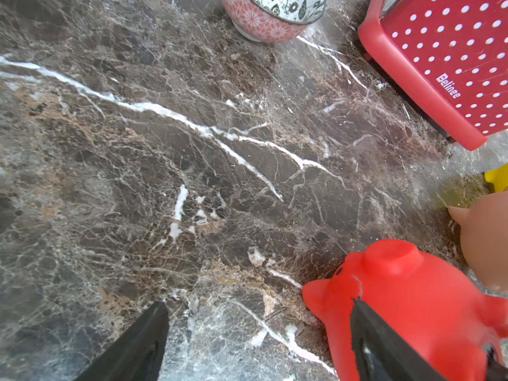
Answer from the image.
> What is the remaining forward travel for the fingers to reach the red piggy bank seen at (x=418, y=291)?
1.1 in.
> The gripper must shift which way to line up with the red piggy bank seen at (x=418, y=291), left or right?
Right.
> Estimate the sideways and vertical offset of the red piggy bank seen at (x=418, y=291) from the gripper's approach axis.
Right: 3.7 in / down: 0.8 in.
